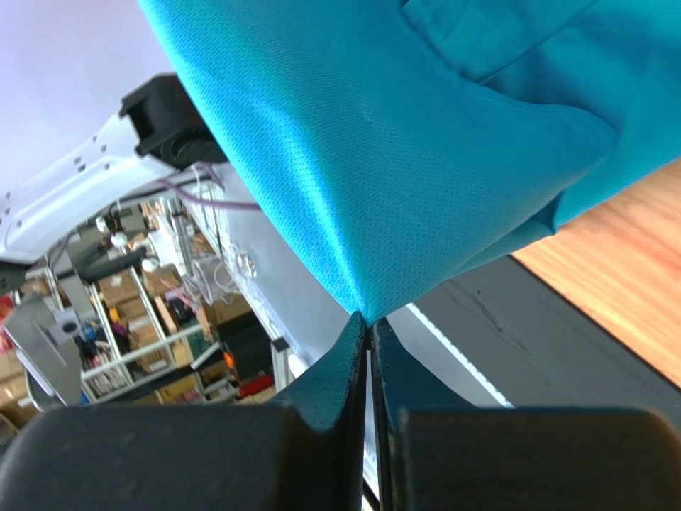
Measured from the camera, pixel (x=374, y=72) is seven inches away.
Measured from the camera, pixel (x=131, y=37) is twenty-eight inches away.
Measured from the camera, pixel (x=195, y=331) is one hundred eighty-nine inches away.
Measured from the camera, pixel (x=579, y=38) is eight inches away.
